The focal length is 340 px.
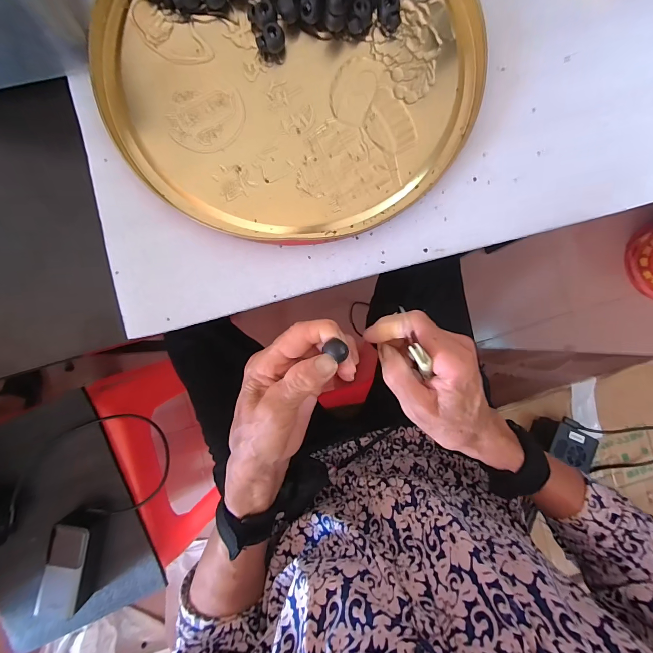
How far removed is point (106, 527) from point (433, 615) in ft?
1.66

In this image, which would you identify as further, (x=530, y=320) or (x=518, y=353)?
(x=530, y=320)

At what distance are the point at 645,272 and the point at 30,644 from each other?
1.64m

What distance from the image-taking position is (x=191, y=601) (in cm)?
29.4

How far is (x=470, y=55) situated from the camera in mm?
273

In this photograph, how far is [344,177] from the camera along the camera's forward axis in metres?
0.26

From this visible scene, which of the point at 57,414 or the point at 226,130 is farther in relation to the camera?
the point at 57,414

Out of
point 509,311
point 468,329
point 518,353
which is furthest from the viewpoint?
point 509,311

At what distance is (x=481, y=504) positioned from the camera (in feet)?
1.06

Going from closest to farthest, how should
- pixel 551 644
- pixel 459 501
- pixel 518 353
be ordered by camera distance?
pixel 551 644 → pixel 459 501 → pixel 518 353

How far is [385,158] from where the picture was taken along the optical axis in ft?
0.87

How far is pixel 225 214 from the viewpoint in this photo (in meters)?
0.26

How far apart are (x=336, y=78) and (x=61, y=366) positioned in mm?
1013

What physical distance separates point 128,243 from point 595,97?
1.288 ft

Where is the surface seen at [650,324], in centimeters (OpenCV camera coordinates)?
(107.7, -0.7, 112.1)

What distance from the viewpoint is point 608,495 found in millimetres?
277

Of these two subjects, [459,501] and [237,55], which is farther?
[459,501]

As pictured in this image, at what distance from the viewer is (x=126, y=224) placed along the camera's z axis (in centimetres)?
25.9

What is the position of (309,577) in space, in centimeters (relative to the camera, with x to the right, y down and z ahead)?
(-1.2, 18.4, 24.7)

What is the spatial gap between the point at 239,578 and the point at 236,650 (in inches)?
1.81

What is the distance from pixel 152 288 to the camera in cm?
25.9

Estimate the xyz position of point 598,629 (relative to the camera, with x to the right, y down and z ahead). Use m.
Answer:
(0.171, 0.190, 0.212)

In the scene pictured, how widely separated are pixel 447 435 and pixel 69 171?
0.37 m
